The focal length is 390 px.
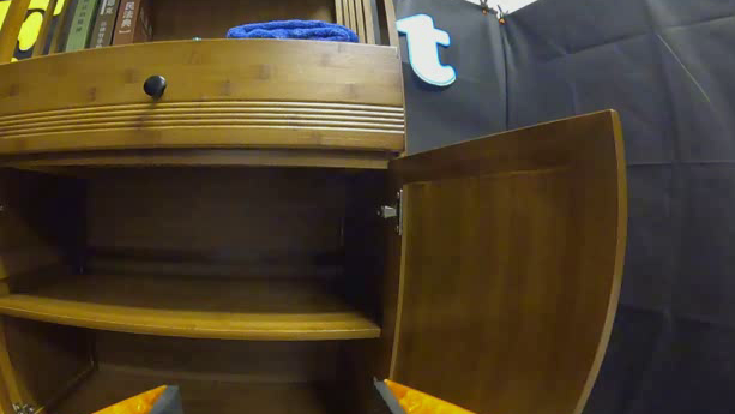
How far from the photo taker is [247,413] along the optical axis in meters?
0.598

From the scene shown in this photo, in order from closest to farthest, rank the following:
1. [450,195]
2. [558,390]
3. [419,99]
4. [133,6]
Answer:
[558,390] < [450,195] < [133,6] < [419,99]

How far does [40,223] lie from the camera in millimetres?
459

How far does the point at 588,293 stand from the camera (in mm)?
192

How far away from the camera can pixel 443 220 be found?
1.152 ft

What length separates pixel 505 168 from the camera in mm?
270

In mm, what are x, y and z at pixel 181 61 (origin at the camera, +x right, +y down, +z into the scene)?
(-200, -191, 368)

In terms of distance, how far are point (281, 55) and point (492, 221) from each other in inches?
12.00

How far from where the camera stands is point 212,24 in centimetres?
74.0

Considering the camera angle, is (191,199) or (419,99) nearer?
(191,199)

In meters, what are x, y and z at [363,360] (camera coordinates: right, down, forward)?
(0.005, 0.259, 0.534)

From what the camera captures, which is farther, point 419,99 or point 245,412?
point 419,99

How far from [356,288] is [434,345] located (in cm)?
28.2

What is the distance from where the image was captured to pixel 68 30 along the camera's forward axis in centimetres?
48.9

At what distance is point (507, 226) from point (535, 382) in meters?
0.125

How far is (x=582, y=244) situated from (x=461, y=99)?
42.30 inches

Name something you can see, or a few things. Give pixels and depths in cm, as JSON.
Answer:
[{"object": "shoe cabinet", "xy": [191, 100], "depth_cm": 37.1}]

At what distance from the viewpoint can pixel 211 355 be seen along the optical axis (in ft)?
2.363
